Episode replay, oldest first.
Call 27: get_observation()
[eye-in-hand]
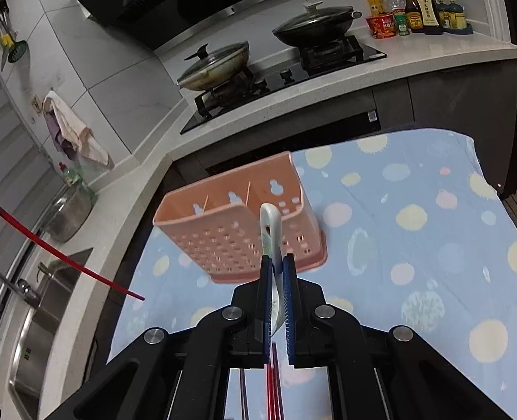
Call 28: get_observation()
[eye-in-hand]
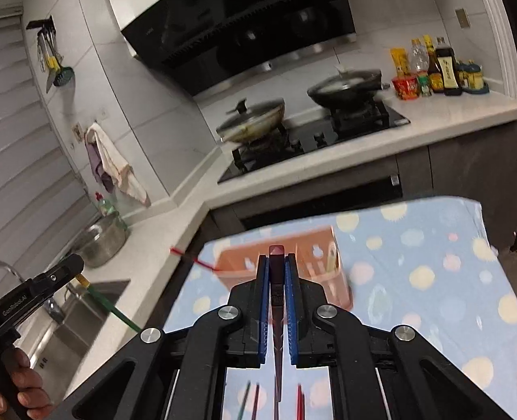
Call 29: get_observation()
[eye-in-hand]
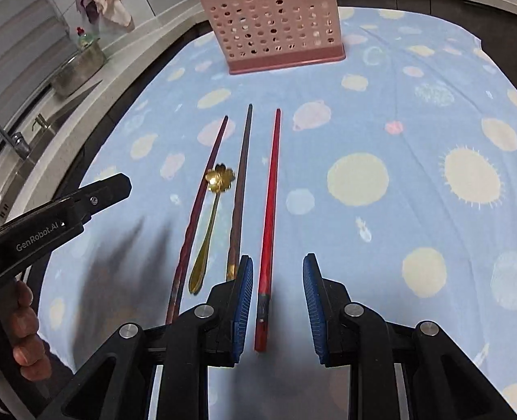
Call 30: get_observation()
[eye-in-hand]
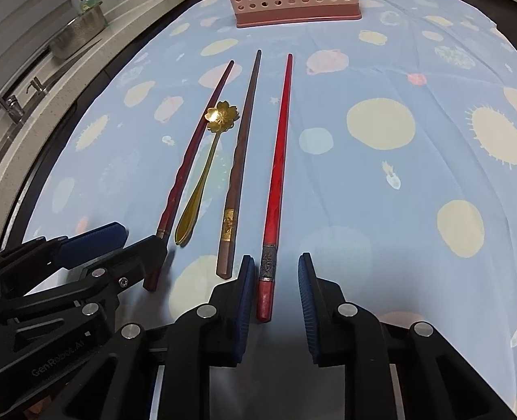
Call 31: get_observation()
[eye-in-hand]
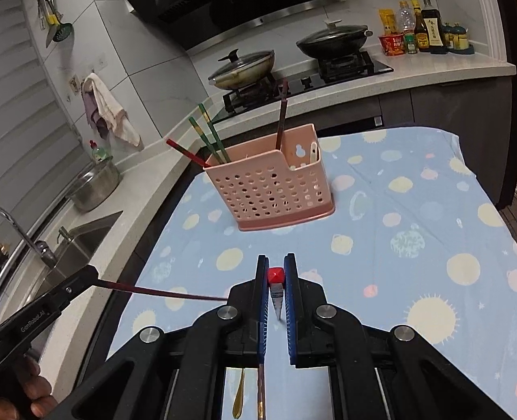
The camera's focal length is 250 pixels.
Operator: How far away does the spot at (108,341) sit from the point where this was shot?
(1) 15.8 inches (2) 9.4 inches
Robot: (1)
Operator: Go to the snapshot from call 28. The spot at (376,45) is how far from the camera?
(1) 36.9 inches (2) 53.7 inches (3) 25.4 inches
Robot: (1)
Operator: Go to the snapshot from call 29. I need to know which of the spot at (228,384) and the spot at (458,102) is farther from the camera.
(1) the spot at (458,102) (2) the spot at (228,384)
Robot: (1)
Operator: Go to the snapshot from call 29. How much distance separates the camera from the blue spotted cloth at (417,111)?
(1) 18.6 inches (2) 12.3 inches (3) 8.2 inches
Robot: (3)
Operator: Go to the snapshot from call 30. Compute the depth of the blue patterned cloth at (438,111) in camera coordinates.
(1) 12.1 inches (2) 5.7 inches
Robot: (2)
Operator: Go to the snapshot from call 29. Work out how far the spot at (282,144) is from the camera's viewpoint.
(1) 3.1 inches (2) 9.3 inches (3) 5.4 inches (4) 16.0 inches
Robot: (2)
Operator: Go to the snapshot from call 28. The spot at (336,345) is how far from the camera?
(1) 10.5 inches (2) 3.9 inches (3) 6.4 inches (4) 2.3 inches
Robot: (4)
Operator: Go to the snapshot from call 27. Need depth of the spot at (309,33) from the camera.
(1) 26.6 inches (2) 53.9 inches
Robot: (1)
